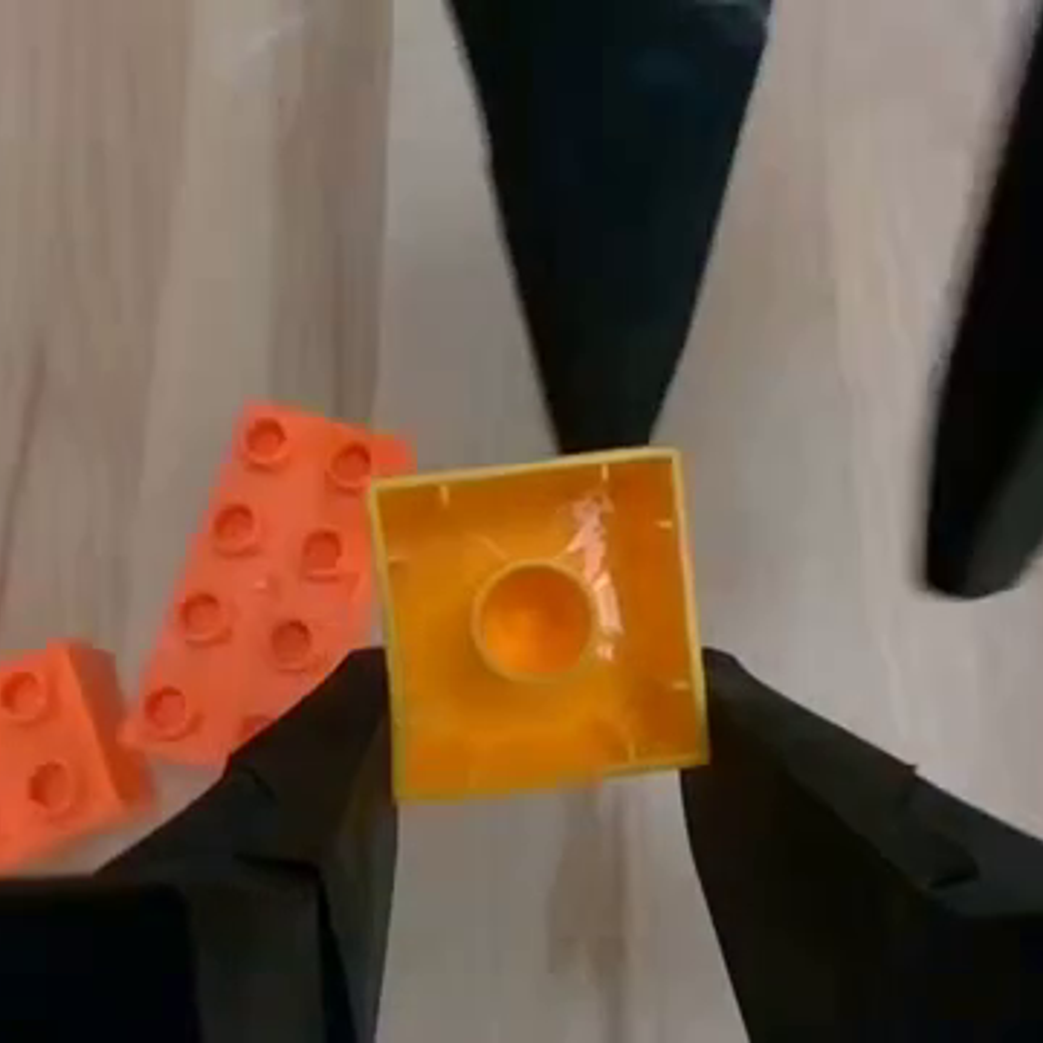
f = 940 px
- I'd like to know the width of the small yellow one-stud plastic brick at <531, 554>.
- 30 millimeters
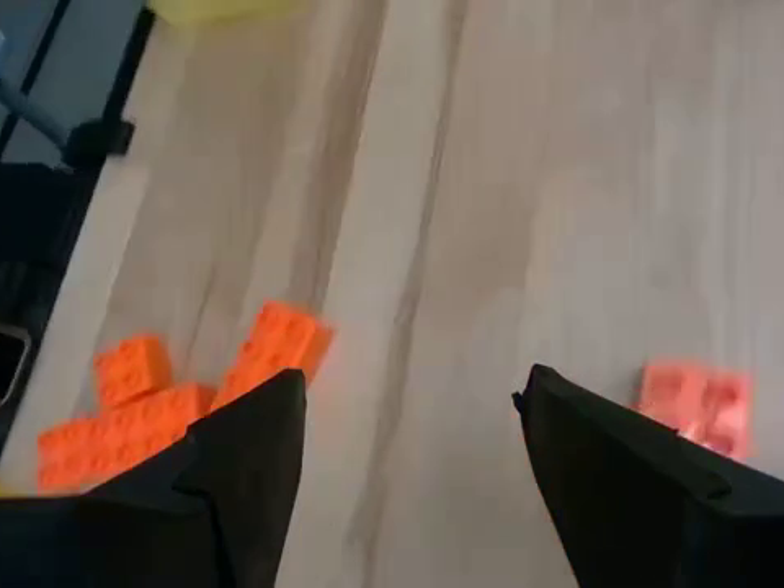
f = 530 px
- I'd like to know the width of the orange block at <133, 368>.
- 35 millimeters
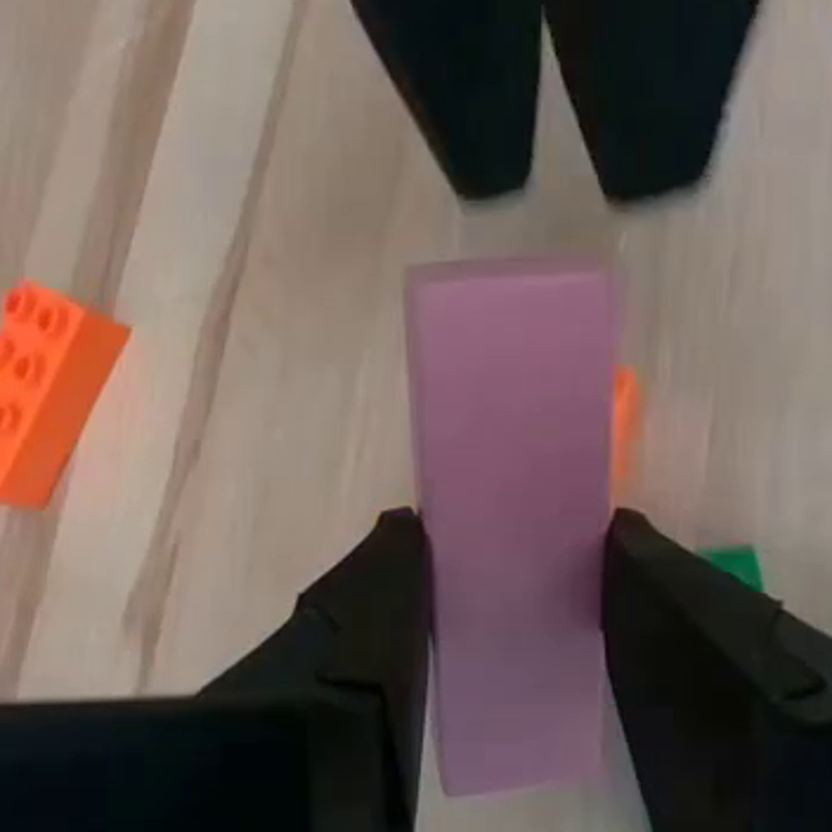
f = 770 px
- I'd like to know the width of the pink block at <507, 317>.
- 23 millimeters
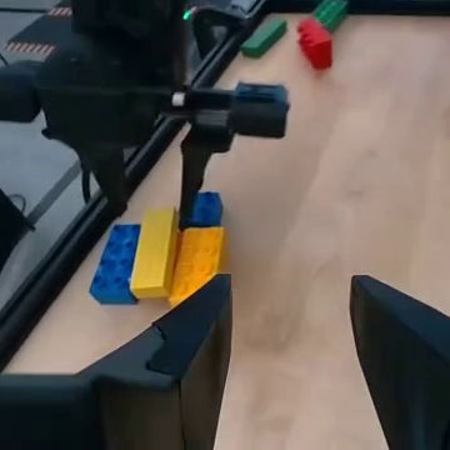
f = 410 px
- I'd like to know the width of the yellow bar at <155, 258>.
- 28 millimeters
